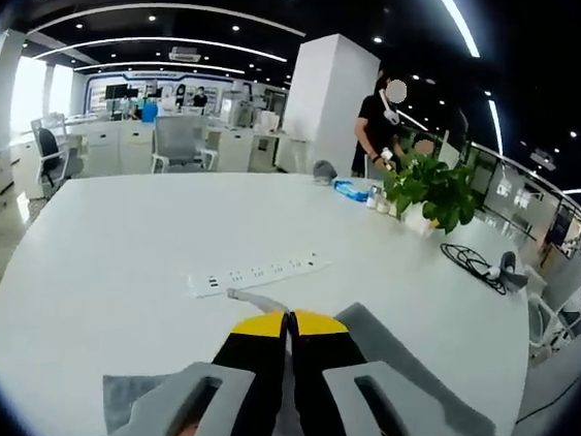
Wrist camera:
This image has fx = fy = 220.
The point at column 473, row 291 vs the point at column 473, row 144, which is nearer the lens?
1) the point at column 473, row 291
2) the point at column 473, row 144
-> 1
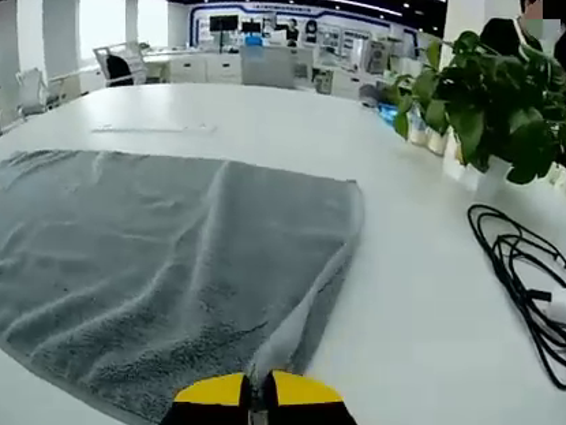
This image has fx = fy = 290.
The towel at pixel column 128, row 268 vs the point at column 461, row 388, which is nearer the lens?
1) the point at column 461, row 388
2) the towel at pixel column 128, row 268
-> 1
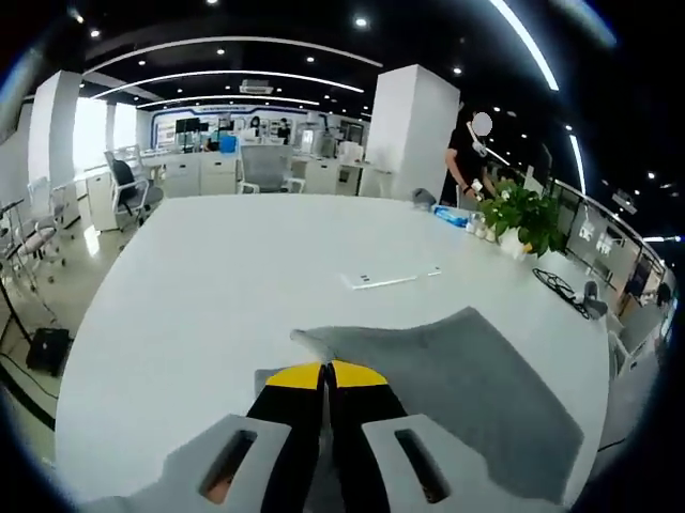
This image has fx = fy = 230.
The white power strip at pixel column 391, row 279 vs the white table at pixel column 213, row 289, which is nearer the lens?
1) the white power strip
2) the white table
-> 2
